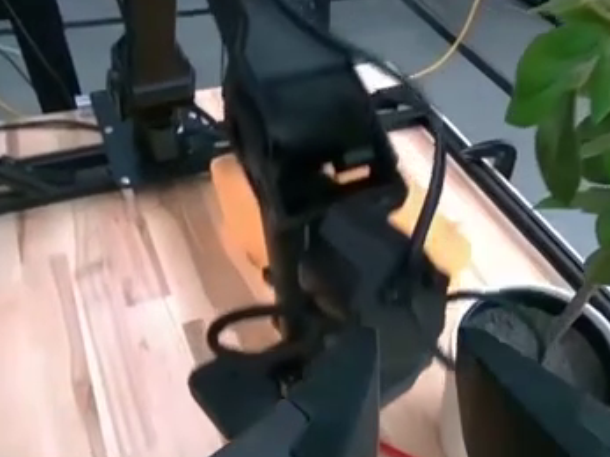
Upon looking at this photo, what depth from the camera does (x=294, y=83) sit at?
32.4 centimetres

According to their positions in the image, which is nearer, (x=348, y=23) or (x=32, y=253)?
(x=32, y=253)

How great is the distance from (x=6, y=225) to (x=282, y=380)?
44.3 cm

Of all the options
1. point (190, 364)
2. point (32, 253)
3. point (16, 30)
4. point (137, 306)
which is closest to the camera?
point (190, 364)

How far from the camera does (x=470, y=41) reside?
2.85m

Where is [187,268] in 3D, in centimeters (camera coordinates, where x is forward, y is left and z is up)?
(63.7, 12.6, -4.4)

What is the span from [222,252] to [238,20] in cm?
35.7

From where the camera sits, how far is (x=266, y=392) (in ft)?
1.25

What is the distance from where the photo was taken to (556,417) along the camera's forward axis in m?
0.07

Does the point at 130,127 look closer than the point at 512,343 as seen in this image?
No

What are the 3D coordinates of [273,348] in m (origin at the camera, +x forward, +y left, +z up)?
(0.402, 0.021, -0.085)

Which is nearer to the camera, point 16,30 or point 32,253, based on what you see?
point 32,253

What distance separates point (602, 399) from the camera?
1.297ft

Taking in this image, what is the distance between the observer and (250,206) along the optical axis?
0.70 meters

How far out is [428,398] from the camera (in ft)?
1.72

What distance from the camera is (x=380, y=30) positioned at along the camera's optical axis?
287.6cm

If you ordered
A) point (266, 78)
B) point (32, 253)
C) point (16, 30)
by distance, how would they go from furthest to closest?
point (16, 30)
point (32, 253)
point (266, 78)

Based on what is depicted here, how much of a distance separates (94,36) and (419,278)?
9.392 ft

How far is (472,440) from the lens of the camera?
90mm

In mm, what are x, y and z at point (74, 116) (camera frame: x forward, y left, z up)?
(836, 316, 154)

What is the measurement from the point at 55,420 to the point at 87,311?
0.388 ft

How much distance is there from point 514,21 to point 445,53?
0.64 metres

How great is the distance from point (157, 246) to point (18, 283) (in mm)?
141
